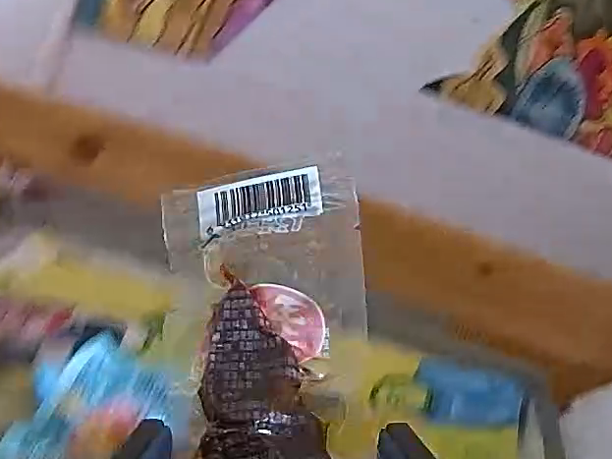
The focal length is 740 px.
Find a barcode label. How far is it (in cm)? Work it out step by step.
Location: (286, 196)
Opposite edges: (199, 214), (320, 189)
Size in the image = sqrt((320 - 199)^2 + (214 - 189)^2) = 124 px
Actual size ≈ 3.1 cm
Depth = focal length * actual size / size in the image = 740 * 3.1 / 124 = 18.5 cm
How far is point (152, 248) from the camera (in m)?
0.49
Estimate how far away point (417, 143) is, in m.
0.52
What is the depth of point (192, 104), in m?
0.56
